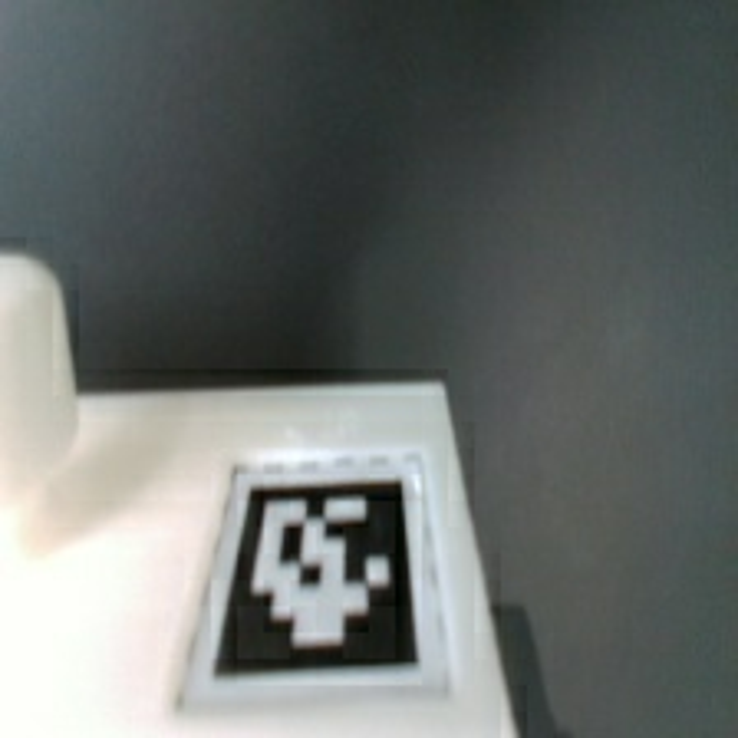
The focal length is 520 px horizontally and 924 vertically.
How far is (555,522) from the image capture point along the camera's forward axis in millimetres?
136

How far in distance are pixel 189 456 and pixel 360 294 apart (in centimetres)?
4.3

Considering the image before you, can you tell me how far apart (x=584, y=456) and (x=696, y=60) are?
0.056 meters

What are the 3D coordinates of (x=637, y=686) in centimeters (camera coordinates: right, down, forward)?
(7.5, 5.2, 14.9)

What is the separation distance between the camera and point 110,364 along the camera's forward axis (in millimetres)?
119

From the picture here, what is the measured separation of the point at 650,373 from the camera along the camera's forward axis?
12.7cm

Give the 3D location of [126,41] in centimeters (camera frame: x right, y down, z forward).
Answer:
(-4.9, -3.6, 10.5)

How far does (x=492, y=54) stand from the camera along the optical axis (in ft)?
0.358

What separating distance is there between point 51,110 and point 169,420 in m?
0.044

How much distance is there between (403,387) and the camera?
116mm

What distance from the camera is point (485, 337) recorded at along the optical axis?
12.3 cm

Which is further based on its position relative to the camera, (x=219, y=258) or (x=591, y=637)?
(x=591, y=637)

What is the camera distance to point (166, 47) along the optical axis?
105 mm

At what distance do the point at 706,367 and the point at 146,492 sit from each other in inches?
4.99

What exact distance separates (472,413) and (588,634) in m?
0.052

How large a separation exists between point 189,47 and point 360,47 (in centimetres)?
3.5

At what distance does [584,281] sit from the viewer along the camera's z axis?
4.78 inches

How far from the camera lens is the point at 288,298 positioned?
0.388 ft

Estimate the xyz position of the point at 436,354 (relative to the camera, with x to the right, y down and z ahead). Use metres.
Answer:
(0.015, -0.001, 0.123)

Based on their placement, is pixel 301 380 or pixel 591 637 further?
pixel 591 637

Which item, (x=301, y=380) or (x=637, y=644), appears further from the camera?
(x=637, y=644)
